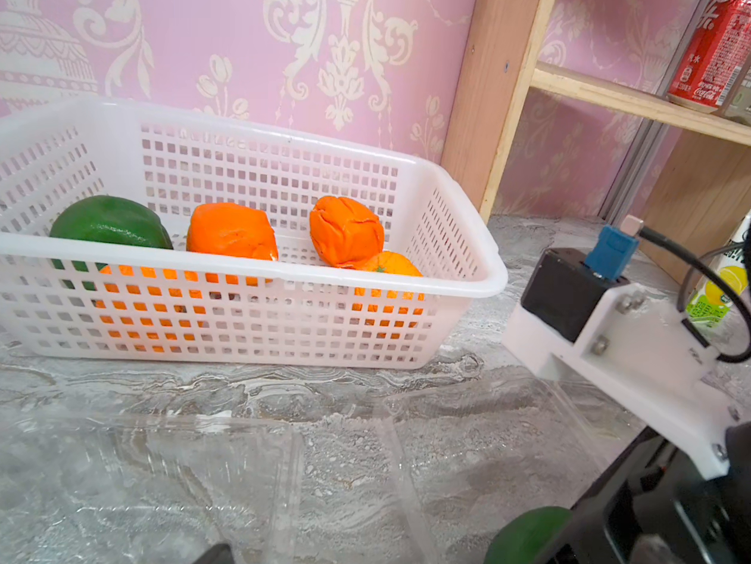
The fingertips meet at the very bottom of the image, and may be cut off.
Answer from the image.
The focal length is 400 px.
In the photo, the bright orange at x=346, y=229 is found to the left of the gripper.
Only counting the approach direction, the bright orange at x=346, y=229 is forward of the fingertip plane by 325 millimeters.
